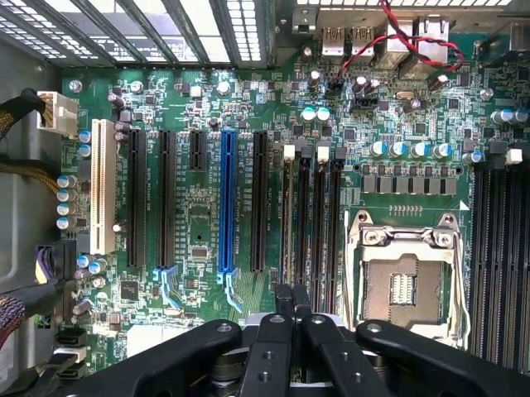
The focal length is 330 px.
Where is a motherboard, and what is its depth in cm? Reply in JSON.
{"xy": [219, 186], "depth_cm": 21.5}
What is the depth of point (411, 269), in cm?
21.0
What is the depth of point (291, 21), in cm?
18.7
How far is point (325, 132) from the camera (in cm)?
21.2
